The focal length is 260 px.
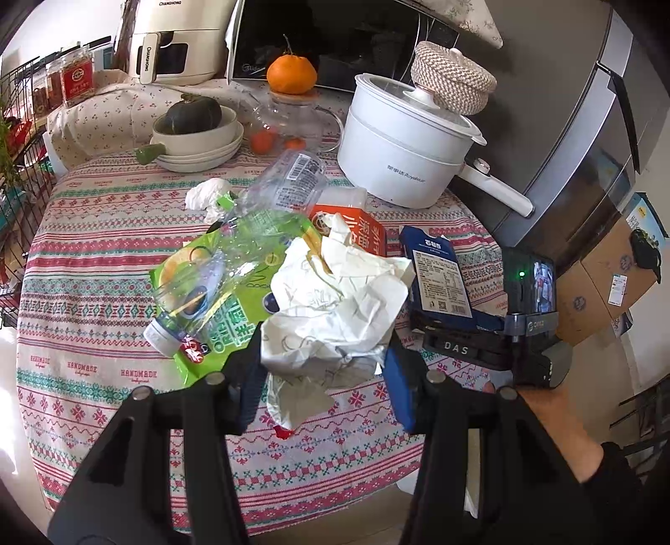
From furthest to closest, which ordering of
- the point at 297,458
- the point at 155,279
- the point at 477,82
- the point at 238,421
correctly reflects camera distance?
the point at 477,82 → the point at 155,279 → the point at 297,458 → the point at 238,421

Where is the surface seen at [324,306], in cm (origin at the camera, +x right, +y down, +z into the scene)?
(0.0, 1.8, 10.9)

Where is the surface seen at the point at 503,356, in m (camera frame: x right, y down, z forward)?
(0.143, 0.073, 0.159)

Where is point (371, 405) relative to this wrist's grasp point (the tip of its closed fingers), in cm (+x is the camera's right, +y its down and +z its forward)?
(4.7, 10.5, 9.6)

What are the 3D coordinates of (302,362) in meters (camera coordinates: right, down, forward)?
(-0.008, 0.037, 0.093)

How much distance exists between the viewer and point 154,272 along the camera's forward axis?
0.242 metres

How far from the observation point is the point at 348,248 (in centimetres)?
11.7

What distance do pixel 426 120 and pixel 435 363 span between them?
1.023 feet

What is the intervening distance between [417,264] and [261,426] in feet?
0.849

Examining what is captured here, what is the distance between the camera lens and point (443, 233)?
424 mm

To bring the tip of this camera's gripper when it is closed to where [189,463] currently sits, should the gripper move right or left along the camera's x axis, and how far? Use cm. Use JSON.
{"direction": "left", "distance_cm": 3.2}

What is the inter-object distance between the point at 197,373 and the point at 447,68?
0.520 m

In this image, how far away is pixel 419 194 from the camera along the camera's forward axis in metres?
0.398

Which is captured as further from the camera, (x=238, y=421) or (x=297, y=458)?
(x=297, y=458)

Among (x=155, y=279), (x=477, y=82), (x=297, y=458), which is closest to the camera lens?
(x=297, y=458)

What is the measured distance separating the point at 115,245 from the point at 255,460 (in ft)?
0.971

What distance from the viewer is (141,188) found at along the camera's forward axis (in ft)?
1.051

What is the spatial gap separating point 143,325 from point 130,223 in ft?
0.519

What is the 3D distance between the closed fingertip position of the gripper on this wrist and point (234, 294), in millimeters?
113

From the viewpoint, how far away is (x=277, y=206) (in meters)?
0.225

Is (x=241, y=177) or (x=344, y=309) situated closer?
(x=344, y=309)

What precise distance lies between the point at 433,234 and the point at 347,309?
14.36 inches

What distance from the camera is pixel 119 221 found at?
0.896 feet

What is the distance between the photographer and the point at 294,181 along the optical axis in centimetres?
22.8

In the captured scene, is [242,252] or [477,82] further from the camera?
[477,82]

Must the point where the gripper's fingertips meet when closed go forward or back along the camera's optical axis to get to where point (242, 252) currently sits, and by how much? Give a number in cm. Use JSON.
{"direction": "forward", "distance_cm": 9.2}

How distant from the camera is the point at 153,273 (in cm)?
24.5
